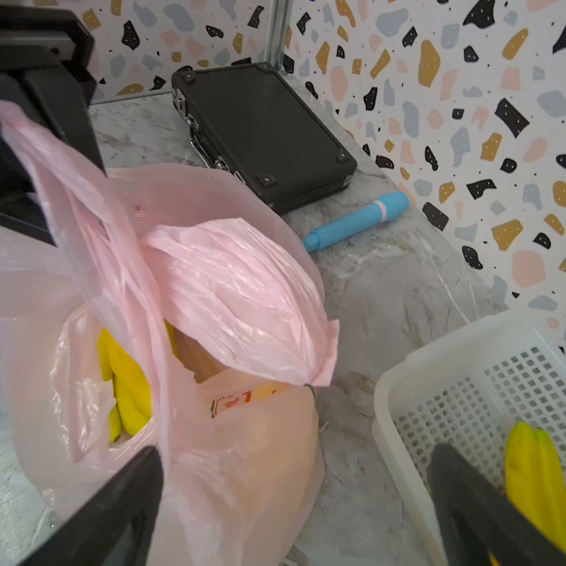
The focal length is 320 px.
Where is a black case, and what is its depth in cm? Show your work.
Pixel: (258, 134)
Edges: (199, 69), (315, 199)
Span in pixels = sqrt((315 - 199)^2 + (199 - 69)^2) = 174 px
True span ≈ 30.6 cm
Depth = focal length * true span / span in pixels = 320 * 30.6 / 174 = 56.3 cm
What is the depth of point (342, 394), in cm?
40.2
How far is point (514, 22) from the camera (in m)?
0.42
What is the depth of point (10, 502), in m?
0.28
